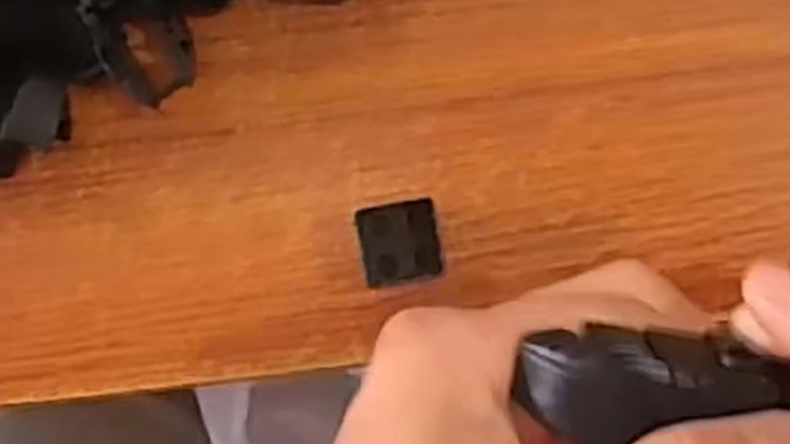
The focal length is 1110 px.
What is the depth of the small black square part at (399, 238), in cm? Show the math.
Endpoints: (392, 202), (408, 285)
Actual span ≈ 2.1 cm
Span in the image = √((408 − 392)² + (285 − 202)²) = 85 px
Depth = focal length × actual span ÷ span in the image = 1110 × 2.1 ÷ 85 = 27.4 cm
